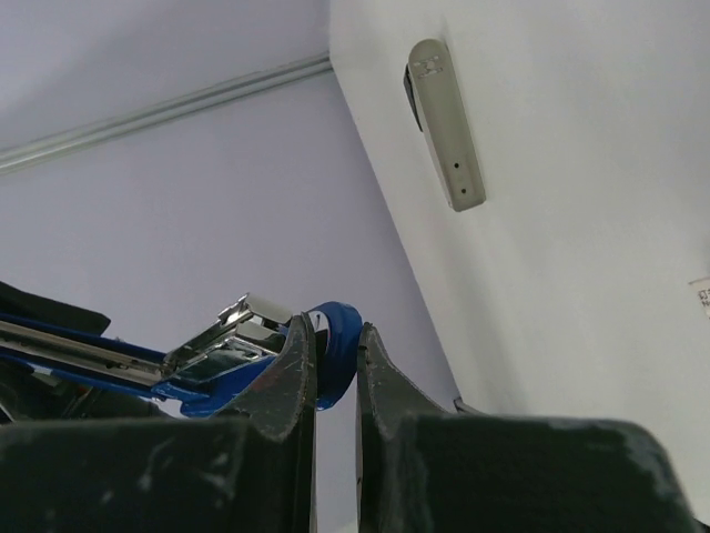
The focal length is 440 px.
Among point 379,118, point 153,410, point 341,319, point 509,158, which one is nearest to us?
point 341,319

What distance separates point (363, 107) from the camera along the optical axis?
2.423 ft

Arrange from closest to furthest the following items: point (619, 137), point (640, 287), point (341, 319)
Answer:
point (341, 319)
point (619, 137)
point (640, 287)

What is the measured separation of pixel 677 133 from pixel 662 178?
0.023m

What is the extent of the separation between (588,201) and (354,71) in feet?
1.789

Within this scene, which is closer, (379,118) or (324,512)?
(324,512)

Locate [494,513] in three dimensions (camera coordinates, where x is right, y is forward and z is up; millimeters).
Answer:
(10, 29, -17)

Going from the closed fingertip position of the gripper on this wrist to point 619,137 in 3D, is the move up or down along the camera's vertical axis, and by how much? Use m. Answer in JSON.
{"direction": "up", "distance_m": 0.092}

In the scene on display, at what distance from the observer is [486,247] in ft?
1.474

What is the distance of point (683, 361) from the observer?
0.242 metres

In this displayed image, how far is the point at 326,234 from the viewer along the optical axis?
0.855 metres

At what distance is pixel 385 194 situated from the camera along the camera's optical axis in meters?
0.810

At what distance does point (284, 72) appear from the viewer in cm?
87.3

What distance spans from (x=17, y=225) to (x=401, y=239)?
73.3 centimetres

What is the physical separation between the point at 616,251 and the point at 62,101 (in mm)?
848

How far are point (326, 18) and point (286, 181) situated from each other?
30.4 cm

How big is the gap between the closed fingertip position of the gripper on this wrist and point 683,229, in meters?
0.182

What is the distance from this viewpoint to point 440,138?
398mm

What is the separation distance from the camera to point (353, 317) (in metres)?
0.137

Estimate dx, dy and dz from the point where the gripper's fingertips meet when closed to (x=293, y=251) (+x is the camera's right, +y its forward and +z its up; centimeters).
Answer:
(-11.6, 69.9, 5.6)

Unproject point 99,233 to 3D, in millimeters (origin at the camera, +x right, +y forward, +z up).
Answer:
(-492, 830, 70)

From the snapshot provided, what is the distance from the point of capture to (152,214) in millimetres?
841

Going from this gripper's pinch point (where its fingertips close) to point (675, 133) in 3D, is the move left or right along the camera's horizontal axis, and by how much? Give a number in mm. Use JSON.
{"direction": "right", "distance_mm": 152}

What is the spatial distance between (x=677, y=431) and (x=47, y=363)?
0.391 m

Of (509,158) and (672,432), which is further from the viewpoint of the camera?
(509,158)

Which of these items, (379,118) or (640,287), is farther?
(379,118)

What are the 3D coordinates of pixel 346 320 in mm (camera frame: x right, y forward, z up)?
(-2, 133, -15)
